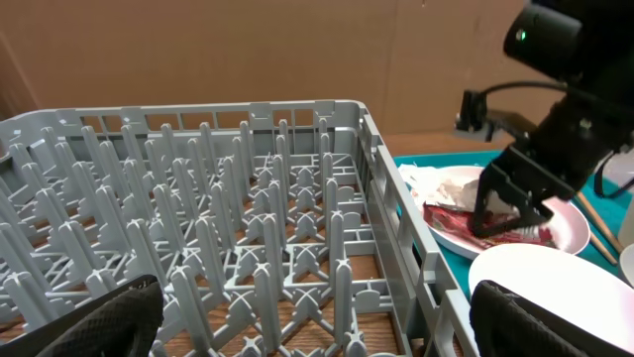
Q1. In this image, how far are the gripper's fingertips from the grey dish rack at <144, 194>?
1) 34.7 centimeters 2) 72.9 centimeters
A1. 1) 34.7 centimeters

Q2. How far sideways must you move the gripper to be aligned with the plate at <569, 227>?
1) left: 27.4 centimeters 2) right: 27.4 centimeters
A2. 2) right: 27.4 centimeters

Q3. Need depth of the plate at <569, 227> from the camera.
1) 34.7 centimeters 2) 123.1 centimeters 3) 65.4 centimeters
A3. 1) 34.7 centimeters

